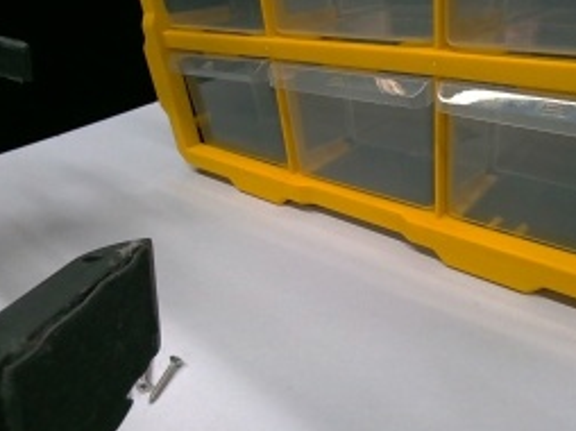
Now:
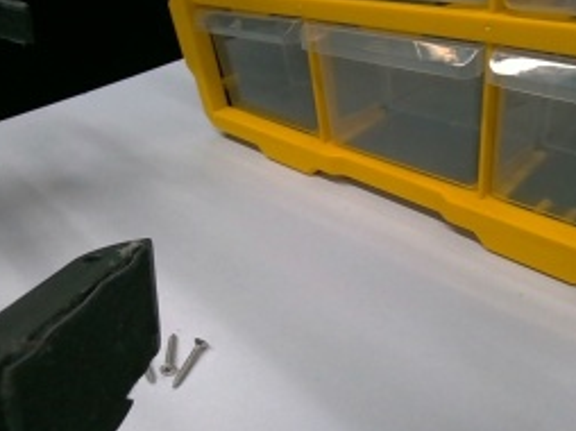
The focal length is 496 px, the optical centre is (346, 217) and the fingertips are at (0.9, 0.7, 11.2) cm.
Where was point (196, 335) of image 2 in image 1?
[171, 353]
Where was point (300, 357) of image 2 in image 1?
[273, 370]
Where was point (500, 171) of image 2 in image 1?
[454, 192]
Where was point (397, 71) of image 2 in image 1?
[357, 104]
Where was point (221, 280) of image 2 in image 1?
[196, 302]
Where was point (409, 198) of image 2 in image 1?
[372, 221]
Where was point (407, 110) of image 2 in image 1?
[370, 142]
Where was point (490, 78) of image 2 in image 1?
[439, 106]
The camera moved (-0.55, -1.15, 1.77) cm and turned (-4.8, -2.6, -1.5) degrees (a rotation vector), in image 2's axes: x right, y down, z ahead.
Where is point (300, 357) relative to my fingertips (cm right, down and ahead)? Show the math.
Match in image 1: (273, 370)
Lens distortion: small
Corrected for the turn = (273, 370) rotated by (4.8, 2.6, 1.5) degrees = (294, 323)
Parallax in y = 323 - 357 = -34 px
Pixels from centre = 323 - 217 = 106 px
Depth = (focal length * move down - pixels from centre * move ahead) / parallax = (496 * (-1.15) - 106 * 1.77) / (-34) = (-570.4 - 187.62) / (-34) = -758.02 / (-34) = 22.3 cm
Right of the camera = (x - centre x) * depth / focal length = (300 - 346) * 22.3 / 496 = -2.1 cm
Down from the camera = (y - centre y) * depth / focal length = (357 - 217) * 22.3 / 496 = 6.3 cm
Offset = (right, down, depth) - fingertips = (-2.1, 6.3, 22.3) - (0.9, 0.7, 11.2) = (-3.0, 5.6, 11.1) cm
Between the fingers? no
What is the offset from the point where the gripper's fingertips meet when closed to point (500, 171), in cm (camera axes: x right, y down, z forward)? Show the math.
Match in image 1: (454, 192)
Lens distortion: small
Corrected for the turn = (454, 192) rotated by (4.8, 2.6, 1.5) degrees = (480, 153)
Parallax in x = 480 - 500 = -20 px
Pixels from centre = 480 - 346 = 134 px
Depth = (focal length * move right - pixels from centre * move ahead) / parallax = (496 * (-0.55) - 134 * 1.77) / (-20) = (-272.8 - 237.18) / (-20) = -509.98 / (-20) = 25.5 cm
Right of the camera = (x - centre x) * depth / focal length = (500 - 346) * 25.5 / 496 = 7.9 cm
Down from the camera = (y - centre y) * depth / focal length = (171 - 217) * 25.5 / 496 = -2.4 cm
Offset = (right, down, depth) - fingertips = (7.9, -2.4, 25.5) - (0.9, 0.7, 11.2) = (7.0, -3.1, 14.3) cm
Between the fingers? no
